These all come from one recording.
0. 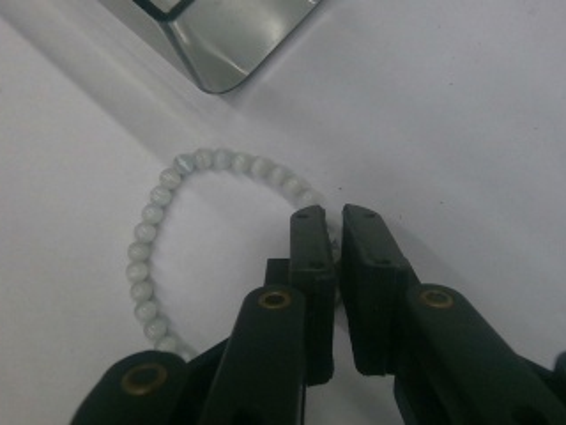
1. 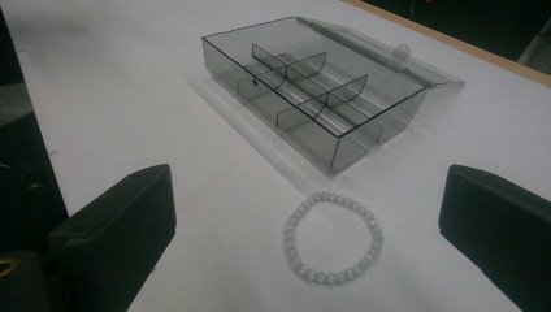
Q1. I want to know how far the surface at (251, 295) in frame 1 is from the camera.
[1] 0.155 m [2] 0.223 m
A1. 1

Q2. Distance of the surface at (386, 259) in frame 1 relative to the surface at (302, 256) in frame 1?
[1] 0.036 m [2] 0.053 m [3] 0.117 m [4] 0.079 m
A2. 2

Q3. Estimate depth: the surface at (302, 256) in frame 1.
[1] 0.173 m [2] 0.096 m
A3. 1

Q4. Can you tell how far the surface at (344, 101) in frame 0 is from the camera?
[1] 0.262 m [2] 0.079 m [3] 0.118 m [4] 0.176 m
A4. 3

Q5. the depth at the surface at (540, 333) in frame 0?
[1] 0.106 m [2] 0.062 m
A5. 1

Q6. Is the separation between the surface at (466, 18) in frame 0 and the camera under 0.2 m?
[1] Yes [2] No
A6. 1

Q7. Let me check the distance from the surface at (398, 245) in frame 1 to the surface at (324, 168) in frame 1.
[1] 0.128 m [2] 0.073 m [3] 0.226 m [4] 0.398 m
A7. 2

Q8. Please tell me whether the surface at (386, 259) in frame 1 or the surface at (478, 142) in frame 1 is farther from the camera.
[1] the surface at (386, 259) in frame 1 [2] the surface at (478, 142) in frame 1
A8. 2

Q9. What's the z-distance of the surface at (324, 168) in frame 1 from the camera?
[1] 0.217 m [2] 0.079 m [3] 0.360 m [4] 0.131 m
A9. 1

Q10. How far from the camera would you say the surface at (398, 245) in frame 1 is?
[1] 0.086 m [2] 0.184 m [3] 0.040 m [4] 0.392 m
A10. 2

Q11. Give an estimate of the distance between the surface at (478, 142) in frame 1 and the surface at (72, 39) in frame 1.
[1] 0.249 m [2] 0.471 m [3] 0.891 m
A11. 2

